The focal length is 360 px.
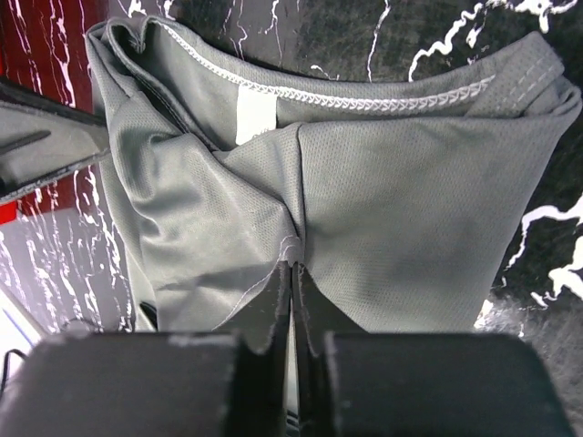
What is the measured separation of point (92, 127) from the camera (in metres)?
0.20

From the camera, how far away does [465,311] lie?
13.0cm

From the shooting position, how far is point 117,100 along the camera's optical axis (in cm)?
19.0

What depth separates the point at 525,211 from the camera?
112mm

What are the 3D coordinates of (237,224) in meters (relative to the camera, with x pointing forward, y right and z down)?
(0.181, -0.029, 0.001)

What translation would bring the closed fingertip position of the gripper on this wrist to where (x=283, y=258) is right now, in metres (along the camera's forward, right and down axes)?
(0.012, -0.003, -0.003)

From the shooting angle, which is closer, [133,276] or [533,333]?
[533,333]

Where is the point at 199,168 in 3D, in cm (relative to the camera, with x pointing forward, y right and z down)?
(17.9, -4.8, -2.7)

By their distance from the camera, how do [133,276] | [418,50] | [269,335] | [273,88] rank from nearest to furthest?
[269,335], [418,50], [273,88], [133,276]

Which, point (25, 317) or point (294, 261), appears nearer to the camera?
point (294, 261)

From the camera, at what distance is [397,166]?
0.12 meters

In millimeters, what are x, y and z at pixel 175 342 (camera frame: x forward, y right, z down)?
(34, -11, 11)

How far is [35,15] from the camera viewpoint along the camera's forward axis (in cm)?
25.5

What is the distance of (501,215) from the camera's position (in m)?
0.11

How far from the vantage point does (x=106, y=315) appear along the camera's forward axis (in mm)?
371

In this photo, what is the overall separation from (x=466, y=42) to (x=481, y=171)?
1.55 inches

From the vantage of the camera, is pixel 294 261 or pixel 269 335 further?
pixel 294 261

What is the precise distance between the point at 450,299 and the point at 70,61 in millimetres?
283

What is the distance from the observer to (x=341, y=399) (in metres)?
0.03

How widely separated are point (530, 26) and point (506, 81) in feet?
0.06

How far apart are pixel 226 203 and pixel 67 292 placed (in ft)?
1.17

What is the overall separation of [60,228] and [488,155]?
0.40 metres

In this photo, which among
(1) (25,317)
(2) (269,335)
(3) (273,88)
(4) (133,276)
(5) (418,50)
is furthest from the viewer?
(1) (25,317)

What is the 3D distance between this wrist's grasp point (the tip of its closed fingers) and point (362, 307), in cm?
3.5

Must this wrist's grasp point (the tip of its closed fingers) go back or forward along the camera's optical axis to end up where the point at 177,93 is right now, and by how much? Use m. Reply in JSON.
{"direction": "forward", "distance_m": 0.039}

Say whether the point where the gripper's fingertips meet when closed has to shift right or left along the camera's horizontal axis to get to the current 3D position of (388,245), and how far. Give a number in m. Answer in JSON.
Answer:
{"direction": "right", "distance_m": 0.038}

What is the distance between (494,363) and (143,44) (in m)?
0.20
